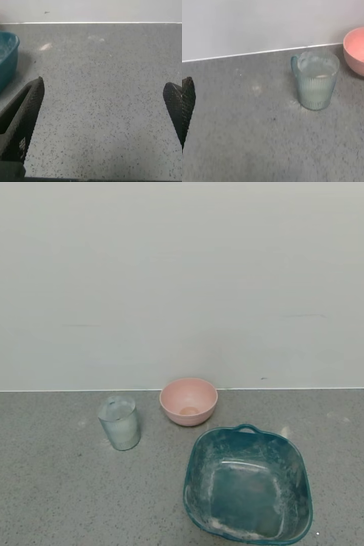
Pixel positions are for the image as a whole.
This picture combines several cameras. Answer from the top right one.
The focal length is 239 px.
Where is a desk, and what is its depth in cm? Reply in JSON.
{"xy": [253, 135], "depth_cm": 49.8}
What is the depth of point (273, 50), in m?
0.678
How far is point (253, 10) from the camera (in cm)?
59.1
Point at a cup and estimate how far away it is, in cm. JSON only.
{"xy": [315, 79], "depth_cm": 45.2}
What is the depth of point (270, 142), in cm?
48.2
